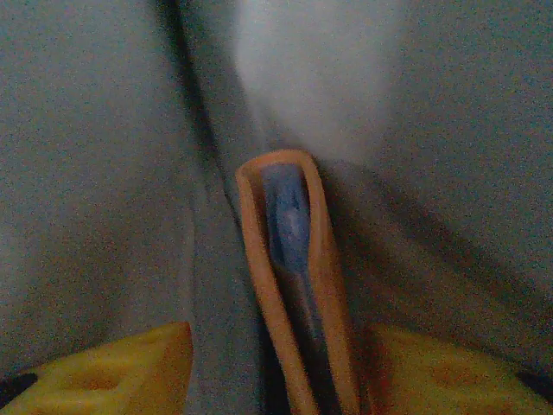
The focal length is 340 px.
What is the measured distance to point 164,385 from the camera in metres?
0.07

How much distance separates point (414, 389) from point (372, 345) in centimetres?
2.2

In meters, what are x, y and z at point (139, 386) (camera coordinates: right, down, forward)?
(-0.025, 0.031, 0.060)

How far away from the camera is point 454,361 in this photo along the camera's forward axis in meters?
0.07

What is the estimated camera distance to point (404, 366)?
0.07m

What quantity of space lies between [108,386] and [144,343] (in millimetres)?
10

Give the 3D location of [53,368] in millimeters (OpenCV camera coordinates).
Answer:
(-43, 31, 65)

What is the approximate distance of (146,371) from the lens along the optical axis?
0.07 meters

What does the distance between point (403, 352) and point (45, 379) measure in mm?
70

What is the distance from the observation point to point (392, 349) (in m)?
0.07

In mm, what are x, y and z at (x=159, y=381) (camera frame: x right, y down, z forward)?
(-24, 35, 68)

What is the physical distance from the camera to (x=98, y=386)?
2.73 inches

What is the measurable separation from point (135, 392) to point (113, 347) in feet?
0.06

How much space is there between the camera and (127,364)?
0.07m

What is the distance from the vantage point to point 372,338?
0.276ft

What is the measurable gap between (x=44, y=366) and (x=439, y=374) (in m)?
0.08

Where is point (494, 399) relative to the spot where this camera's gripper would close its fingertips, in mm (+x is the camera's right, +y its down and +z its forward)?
(36, -3, -36)

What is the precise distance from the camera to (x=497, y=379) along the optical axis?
2.43 inches
